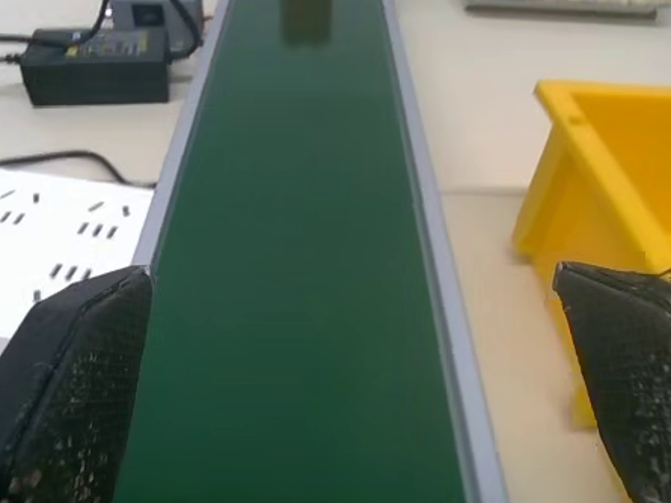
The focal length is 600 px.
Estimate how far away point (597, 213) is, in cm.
21.0
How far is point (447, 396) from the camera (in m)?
0.14
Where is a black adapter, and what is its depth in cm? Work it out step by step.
Pixel: (121, 68)
Opposite edges: (22, 72), (168, 64)
Apparent size = √((168 - 22)² + (72 - 64)²) = 146 px
Actual size ≈ 8.7 cm
Depth = focal length · actual size / apparent size = 600 · 8.7 / 146 = 35.8 cm
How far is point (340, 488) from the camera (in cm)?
12.6
